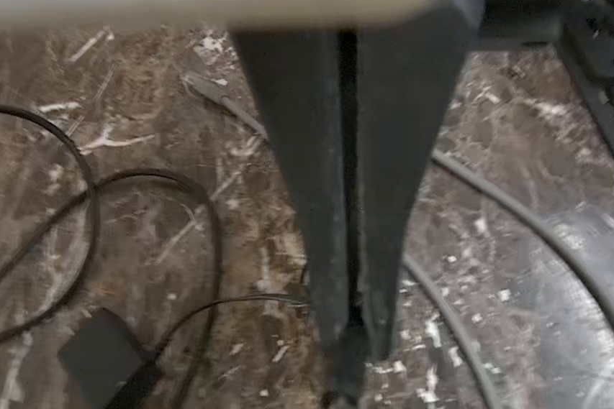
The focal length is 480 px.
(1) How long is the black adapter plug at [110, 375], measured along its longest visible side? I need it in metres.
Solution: About 0.058 metres
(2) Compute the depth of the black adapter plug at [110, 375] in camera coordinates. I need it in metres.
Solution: About 0.270 metres
